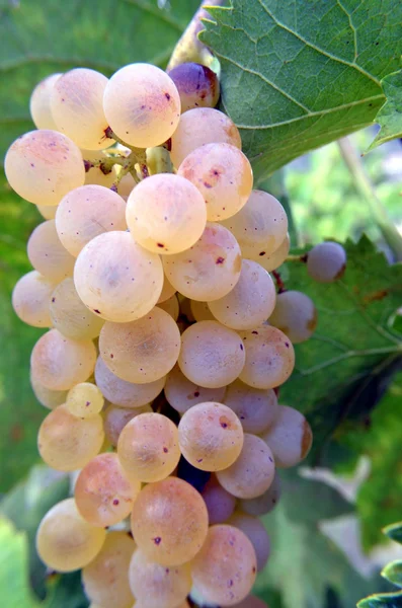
Query: How wide does the pink-tinged grape at pixel (117, 277) measure?
Result: Roughly 1.7 cm
Query: What's the camera's distance to the pink-tinged grape at pixel (117, 277)?
Result: Roughly 15.7 cm
